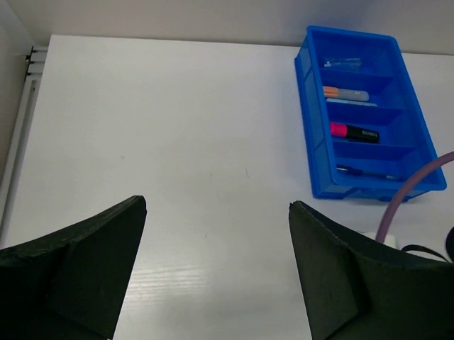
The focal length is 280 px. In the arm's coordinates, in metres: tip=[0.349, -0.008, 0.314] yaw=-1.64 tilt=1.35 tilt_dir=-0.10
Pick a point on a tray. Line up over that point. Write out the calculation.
Tray: pixel (306, 127)
Where the gripper would land: (194, 273)
Gap right in the picture ~ 0.201 m
Gap up in the picture ~ 0.271 m
Picture right, in the arm's axes = (cos(yaw), sin(yaw)) = (cos(-1.64), sin(-1.64)) = (-0.069, -0.998)
Picture up, in the arm's axes = (-sin(yaw), cos(yaw)) = (0.998, -0.069)
Move = gap right * picture right + gap up * picture up = 0.201 * (-0.069, -0.998) + 0.271 * (0.998, -0.069) = (0.257, -0.219) m
Goal = tip + move = (0.349, -0.008) + (0.257, -0.219) = (0.606, -0.227) m
Distance to move = sqrt(0.257**2 + (-0.219)**2) = 0.338 m
Lined up already (within 0.02 m)? 0.338 >= 0.02, so no
